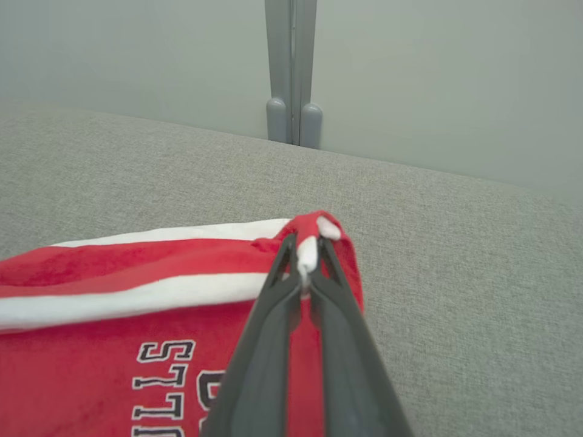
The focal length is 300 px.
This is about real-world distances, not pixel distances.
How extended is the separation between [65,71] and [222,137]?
59.1 centimetres

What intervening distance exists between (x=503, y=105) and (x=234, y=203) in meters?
0.458

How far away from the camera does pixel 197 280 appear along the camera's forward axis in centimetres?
16.0

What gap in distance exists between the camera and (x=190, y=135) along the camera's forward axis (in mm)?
306

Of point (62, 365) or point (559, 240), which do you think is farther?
point (559, 240)

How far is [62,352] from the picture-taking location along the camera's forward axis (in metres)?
0.156

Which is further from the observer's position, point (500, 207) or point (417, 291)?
point (500, 207)

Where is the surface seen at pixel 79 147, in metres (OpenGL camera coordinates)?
(-0.202, 0.068, -0.285)

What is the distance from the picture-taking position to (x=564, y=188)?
530 mm

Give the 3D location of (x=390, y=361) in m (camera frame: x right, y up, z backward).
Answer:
(0.058, -0.084, -0.175)

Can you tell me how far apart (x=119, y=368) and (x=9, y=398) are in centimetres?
5.5

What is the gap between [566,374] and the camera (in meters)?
0.174

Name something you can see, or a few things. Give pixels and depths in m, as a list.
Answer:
- grey post [294,72]: 0.512 m

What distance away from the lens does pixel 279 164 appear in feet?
0.925

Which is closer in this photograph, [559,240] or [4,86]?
[559,240]

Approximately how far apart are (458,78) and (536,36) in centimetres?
10.1

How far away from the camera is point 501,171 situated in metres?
0.543

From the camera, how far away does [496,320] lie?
193 millimetres
